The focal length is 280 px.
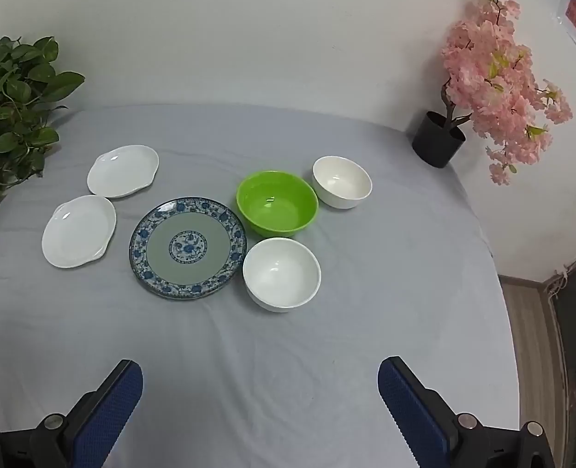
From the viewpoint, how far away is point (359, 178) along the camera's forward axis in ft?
1.854

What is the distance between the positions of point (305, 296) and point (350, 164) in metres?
0.306

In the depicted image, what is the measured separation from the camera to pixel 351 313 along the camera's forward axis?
1.356 feet

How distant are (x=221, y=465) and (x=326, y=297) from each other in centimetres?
28.3

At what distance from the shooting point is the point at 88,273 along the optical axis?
0.366m

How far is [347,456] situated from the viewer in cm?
29.0

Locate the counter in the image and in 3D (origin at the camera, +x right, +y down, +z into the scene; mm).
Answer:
(304, 372), at (25, 184, 350)

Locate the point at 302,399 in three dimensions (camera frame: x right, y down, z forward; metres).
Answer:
(0.023, 0.214, 0.328)

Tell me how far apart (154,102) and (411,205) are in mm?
698

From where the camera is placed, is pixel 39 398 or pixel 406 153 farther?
pixel 406 153

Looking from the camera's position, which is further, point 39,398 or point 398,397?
point 39,398

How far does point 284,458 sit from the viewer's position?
0.911 ft

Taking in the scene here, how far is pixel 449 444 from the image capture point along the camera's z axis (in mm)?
49

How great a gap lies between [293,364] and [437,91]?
0.767 m

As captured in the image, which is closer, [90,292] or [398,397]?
[398,397]

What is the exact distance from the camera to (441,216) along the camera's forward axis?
592mm

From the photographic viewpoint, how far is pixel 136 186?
1.560 feet

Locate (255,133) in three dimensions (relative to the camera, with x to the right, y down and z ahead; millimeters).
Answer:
(-70, -232, 622)
